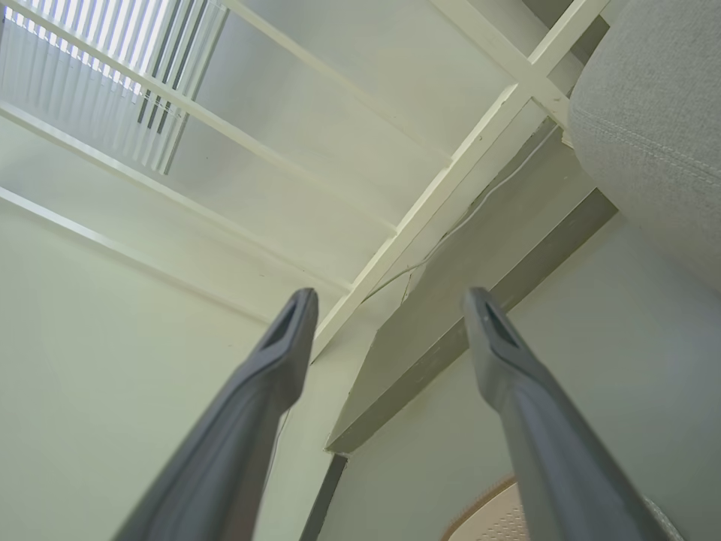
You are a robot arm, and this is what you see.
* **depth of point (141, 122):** 0.80 metres
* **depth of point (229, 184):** 0.96 metres
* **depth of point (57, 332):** 0.81 metres
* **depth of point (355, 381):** 1.06 metres
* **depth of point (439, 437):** 0.75 metres
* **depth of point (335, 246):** 1.06 metres
